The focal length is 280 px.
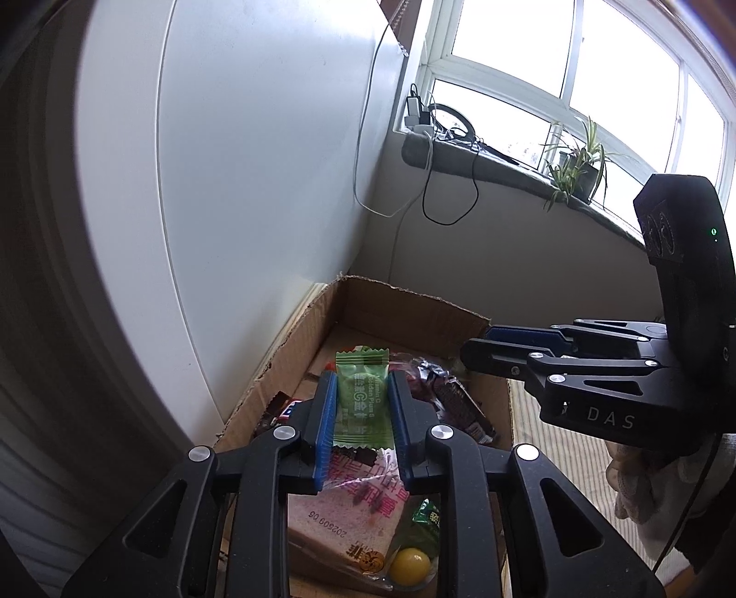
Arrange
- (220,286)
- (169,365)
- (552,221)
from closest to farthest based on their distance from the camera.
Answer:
1. (169,365)
2. (220,286)
3. (552,221)

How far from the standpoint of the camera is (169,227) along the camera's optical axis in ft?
0.337

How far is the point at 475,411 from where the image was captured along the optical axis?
203 mm

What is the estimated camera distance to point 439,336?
288mm

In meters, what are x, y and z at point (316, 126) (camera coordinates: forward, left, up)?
(0.221, 0.042, 0.166)

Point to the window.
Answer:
(574,69)

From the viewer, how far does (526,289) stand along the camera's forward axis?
0.696 m

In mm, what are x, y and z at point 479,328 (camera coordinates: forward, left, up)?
(268, -118, -22)

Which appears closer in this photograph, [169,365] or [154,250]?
[154,250]

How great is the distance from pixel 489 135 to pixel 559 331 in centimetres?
137.2

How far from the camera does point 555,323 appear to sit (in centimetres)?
72.5

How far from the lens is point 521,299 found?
28.16 inches

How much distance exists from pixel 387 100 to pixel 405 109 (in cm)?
22.1

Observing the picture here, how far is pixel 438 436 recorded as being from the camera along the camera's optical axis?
0.246ft

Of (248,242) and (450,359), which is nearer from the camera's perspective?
(248,242)

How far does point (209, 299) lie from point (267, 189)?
9.0 cm

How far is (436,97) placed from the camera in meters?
1.056

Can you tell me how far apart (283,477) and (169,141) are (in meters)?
0.129
